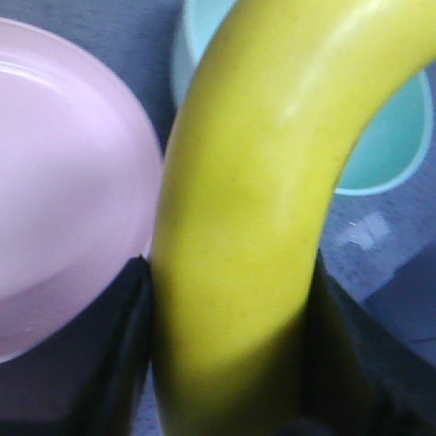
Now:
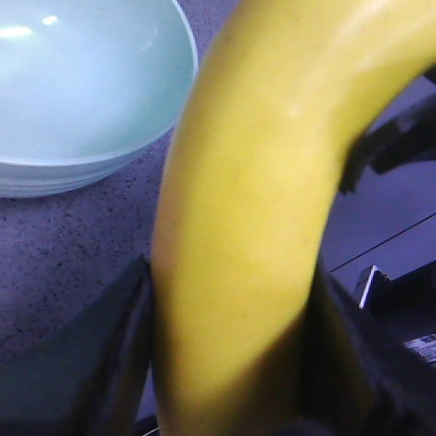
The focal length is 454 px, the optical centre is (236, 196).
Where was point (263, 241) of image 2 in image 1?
moved
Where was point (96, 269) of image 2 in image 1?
hidden
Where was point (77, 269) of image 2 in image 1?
hidden
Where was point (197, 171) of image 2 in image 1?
moved
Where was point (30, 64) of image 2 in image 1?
hidden
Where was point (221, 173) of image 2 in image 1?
moved
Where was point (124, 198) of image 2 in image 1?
hidden
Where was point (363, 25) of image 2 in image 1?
moved
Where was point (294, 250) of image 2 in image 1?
moved
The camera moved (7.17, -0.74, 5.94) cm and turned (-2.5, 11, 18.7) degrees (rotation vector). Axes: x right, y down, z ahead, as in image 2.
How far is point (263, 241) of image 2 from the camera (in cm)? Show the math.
Match in image 1: it moved, so can't triangulate
Estimated depth ≈ 9.4 cm
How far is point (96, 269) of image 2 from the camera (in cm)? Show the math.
Match in image 1: hidden, so can't triangulate
Estimated depth ≈ 28.4 cm
